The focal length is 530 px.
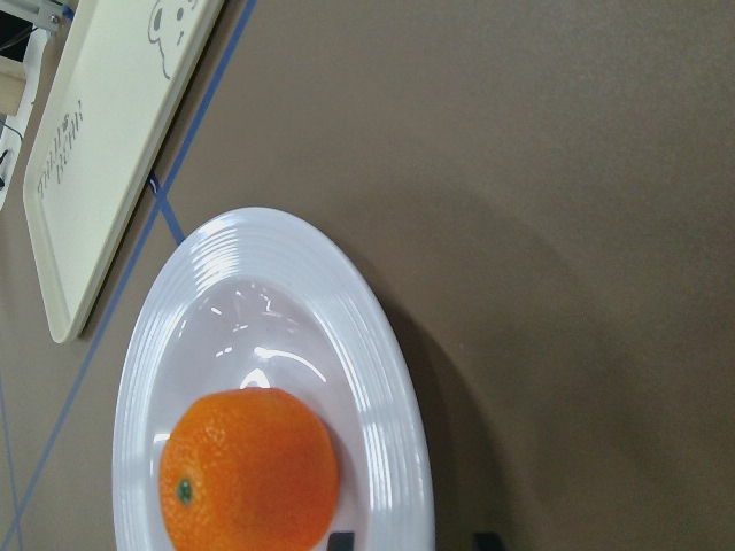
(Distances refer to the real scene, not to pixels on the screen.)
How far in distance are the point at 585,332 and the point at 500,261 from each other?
0.121 ft

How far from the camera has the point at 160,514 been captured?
26.4 centimetres

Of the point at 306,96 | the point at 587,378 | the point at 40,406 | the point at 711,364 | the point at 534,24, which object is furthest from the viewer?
the point at 40,406

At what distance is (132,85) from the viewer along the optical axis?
423 millimetres

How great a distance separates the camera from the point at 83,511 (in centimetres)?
41.5

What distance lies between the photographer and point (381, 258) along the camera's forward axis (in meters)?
0.219

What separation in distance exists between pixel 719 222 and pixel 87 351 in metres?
0.449

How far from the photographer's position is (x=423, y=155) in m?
0.209

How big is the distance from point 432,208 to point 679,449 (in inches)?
4.39

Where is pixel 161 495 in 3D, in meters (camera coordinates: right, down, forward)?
(-0.077, 0.082, 0.197)

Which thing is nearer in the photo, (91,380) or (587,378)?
(587,378)

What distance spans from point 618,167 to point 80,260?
0.448 m

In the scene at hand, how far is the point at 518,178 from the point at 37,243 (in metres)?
0.533

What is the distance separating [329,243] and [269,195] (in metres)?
0.104

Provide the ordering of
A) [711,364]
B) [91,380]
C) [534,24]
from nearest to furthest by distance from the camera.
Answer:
[711,364]
[534,24]
[91,380]

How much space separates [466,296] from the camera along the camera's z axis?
18.8 cm

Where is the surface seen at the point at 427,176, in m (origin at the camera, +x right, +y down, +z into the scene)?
(0.023, -0.038, 0.207)

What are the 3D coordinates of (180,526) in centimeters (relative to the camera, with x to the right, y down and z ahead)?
(-6.5, 8.7, 18.3)

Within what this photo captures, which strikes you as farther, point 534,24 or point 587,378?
point 534,24

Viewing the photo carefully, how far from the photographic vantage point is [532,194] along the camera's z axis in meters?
0.175

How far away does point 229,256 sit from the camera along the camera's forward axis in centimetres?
23.6

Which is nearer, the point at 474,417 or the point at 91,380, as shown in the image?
the point at 474,417

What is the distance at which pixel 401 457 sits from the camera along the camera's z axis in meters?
0.155
